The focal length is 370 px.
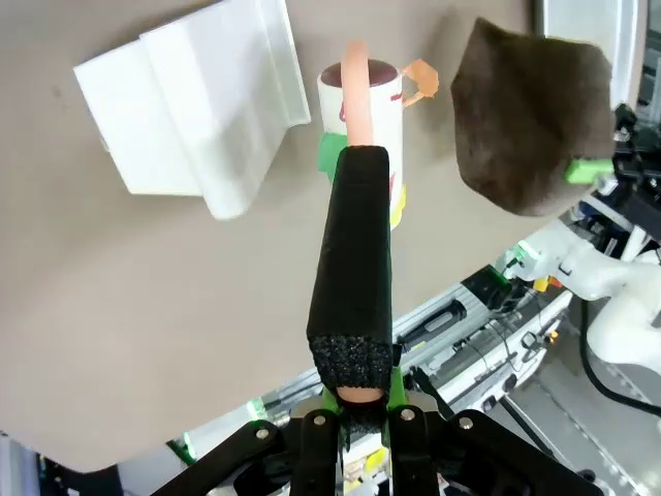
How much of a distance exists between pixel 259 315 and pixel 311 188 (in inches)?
5.85

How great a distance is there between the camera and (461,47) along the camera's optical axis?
0.307m

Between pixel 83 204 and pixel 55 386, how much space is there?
22.3 cm

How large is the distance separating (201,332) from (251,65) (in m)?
0.267

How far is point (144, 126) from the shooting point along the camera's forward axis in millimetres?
193

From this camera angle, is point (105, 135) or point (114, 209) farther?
point (114, 209)

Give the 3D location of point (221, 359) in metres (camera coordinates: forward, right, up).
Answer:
(0.399, -0.126, -0.119)

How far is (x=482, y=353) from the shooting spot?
97.7cm

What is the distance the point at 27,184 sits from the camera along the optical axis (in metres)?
0.200

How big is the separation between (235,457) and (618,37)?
70.8cm

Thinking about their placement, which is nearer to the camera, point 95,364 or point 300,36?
point 300,36

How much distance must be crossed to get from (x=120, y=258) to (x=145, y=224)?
3.8 centimetres

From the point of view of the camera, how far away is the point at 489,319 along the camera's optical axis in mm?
1003

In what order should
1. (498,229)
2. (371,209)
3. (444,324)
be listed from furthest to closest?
1. (444,324)
2. (498,229)
3. (371,209)

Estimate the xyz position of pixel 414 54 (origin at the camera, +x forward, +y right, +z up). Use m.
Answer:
(0.292, 0.072, 0.175)

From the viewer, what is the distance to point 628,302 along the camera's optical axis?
22.78 inches

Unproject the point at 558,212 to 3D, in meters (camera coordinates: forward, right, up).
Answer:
(0.296, 0.204, 0.037)

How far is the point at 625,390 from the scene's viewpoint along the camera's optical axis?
7.456 ft

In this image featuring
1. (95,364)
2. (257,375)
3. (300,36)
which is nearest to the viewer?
(300,36)

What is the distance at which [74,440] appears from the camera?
36.0 centimetres

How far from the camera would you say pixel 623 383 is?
232.6cm

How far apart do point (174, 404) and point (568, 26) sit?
0.691m
